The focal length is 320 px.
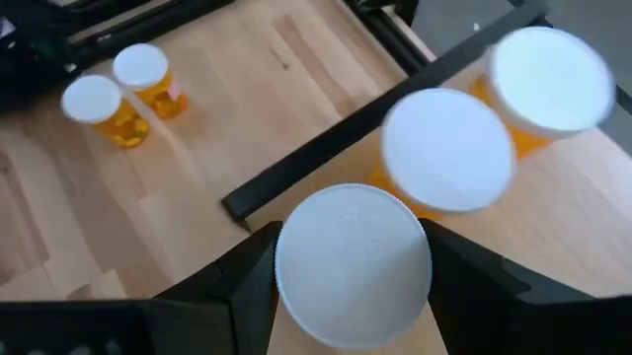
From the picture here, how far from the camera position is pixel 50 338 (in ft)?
0.116

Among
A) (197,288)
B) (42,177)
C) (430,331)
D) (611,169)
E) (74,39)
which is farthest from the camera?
(74,39)

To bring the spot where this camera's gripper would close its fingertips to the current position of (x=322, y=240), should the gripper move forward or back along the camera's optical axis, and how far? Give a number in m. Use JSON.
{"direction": "back", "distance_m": 0.022}

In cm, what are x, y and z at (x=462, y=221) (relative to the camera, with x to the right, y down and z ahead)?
(6.8, 2.2, 15.5)

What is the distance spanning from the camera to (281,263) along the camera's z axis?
0.284 feet

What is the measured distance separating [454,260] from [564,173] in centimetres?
12.8

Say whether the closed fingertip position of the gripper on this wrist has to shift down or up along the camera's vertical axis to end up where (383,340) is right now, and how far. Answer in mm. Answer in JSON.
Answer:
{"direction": "down", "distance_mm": 25}

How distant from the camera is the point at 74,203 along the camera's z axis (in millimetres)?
305

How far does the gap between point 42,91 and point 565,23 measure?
1963 mm

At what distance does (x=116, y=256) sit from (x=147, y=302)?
0.312 meters

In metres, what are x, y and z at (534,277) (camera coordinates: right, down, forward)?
(0.045, 0.021, 0.066)

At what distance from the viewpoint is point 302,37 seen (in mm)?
375

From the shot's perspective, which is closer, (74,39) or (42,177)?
(42,177)

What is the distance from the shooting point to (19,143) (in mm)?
322

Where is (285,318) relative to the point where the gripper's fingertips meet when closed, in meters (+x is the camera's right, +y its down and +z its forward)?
(-0.042, 0.105, 0.170)

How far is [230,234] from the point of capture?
11.83 inches

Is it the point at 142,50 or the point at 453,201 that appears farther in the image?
the point at 142,50

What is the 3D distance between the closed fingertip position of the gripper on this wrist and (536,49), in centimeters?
9.2

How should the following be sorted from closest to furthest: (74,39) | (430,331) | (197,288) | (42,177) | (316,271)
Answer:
(197,288), (316,271), (430,331), (42,177), (74,39)

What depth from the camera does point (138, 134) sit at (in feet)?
1.051

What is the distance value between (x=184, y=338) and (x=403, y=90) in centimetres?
15.8

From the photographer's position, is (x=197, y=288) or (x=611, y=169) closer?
(x=197, y=288)

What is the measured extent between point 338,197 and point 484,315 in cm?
4.4

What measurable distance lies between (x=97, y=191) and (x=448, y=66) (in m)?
0.328

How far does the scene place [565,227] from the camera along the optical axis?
155mm

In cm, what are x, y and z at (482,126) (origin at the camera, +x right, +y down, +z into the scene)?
(5.2, -1.6, 10.4)

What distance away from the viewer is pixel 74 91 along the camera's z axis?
270 mm
